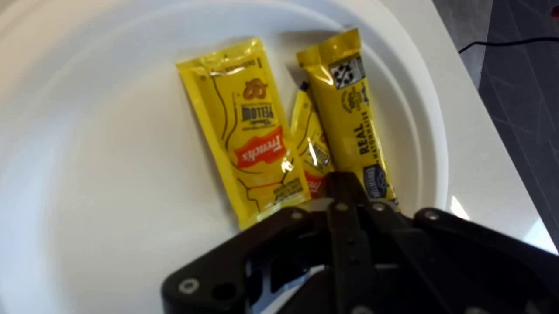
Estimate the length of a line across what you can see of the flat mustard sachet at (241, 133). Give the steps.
True size ≈ 3.8 cm
Edge pixels: (209, 147), (285, 117)
Apparent size = √((285 − 209)² + (147 − 117)²) = 82 px
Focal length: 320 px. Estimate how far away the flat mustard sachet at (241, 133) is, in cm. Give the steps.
Distance from the camera = focal length × true size ÷ apparent size = 320 × 3.8 ÷ 82 = 14.8 cm
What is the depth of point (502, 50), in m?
1.375
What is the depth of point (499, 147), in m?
0.227
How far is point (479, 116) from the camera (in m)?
0.211
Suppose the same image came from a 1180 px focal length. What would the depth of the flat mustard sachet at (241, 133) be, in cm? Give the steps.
Distance from the camera = focal length × true size ÷ apparent size = 1180 × 3.8 ÷ 82 = 54.7 cm
